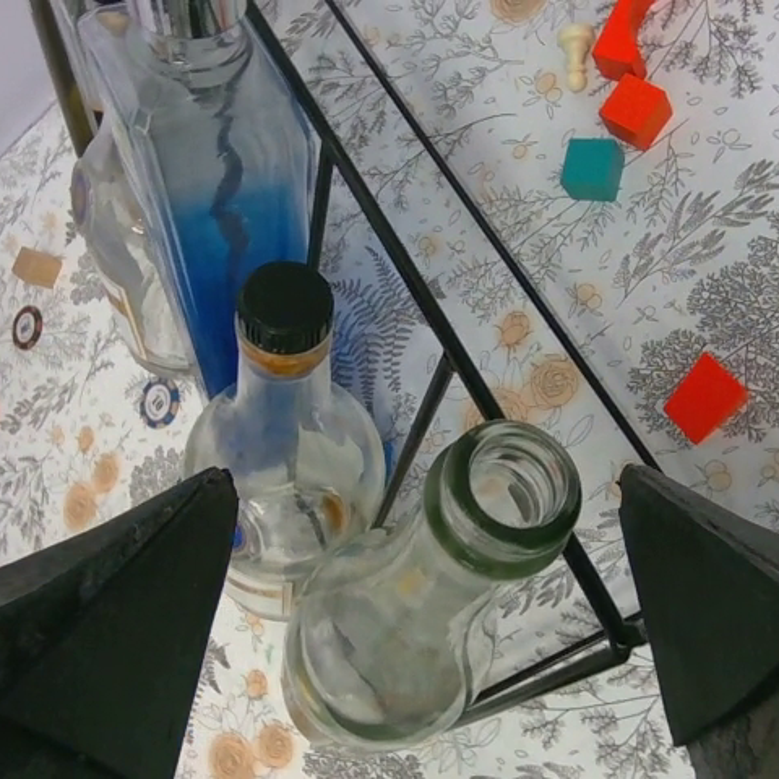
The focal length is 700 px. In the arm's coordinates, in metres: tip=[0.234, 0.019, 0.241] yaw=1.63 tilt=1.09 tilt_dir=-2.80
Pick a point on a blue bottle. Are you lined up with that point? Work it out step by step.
Blue bottle: at (210, 125)
Going straight down, the gripper lands at: (426, 483)
Gap right in the picture: about -0.083 m
Gap up in the picture: about 0.109 m
Picture right, in the arm's axes = (cos(yaw), sin(yaw)) = (cos(1.63), sin(1.63)) = (-0.059, 0.998)
Picture up, in the arm's axes = (-sin(yaw), cos(yaw)) = (-0.998, -0.059)
Move = gap right * picture right + gap up * picture up = -0.083 * (-0.059, 0.998) + 0.109 * (-0.998, -0.059) = (-0.104, -0.089) m
Target = tip + move = (0.234, 0.019) + (-0.104, -0.089) = (0.130, -0.070) m
Distance to move = sqrt((-0.104)^2 + (-0.089)^2) = 0.137 m
Lined up (within 0.02 m)? 0.137 >= 0.02, so no
